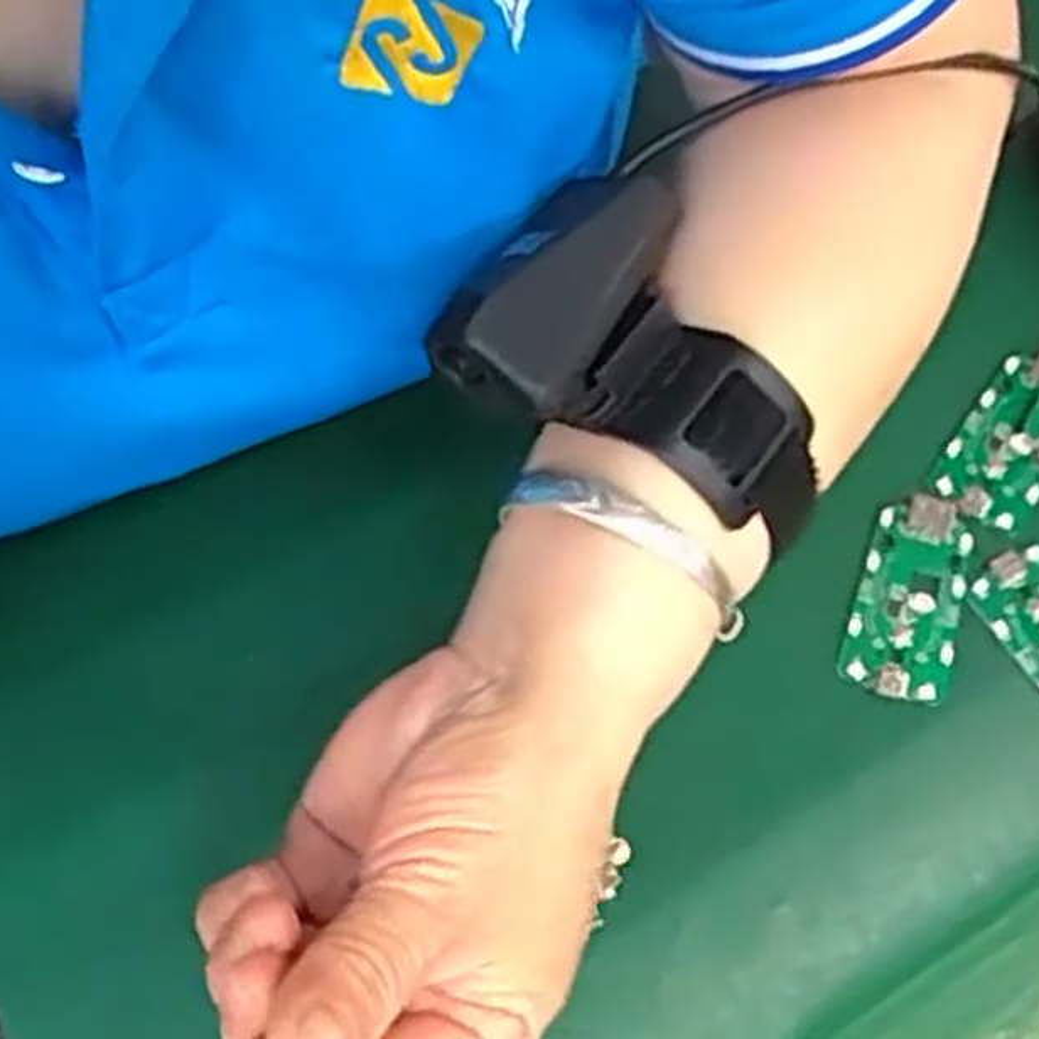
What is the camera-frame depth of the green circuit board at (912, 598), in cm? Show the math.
Edges: (936, 496), (884, 698)
True size across the line of sight ≈ 6.4 cm
Size in pixels = √((936 − 884)² + (698 − 496)²) = 209 px
Focal length ≈ 1290 px
Depth = focal length × true size / size in pixels = 1290 × 6.4 / 209 = 39.5 cm
